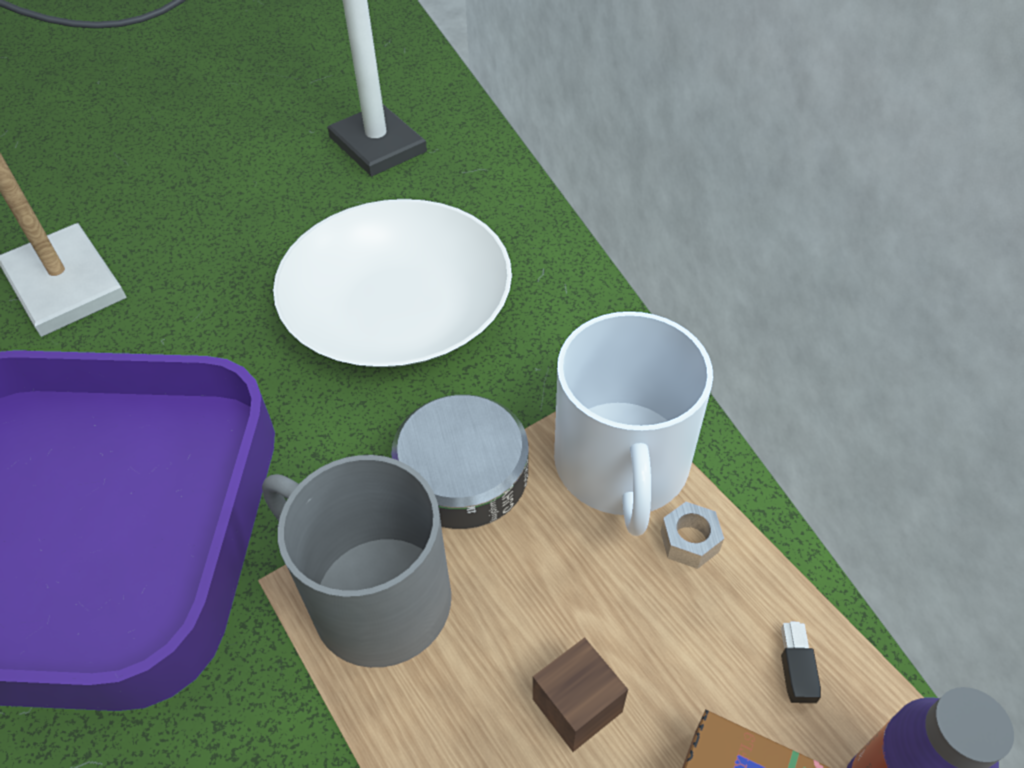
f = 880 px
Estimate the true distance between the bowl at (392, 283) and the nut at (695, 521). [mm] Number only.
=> 297
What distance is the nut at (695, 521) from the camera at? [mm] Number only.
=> 534
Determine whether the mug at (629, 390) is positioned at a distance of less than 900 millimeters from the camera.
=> yes
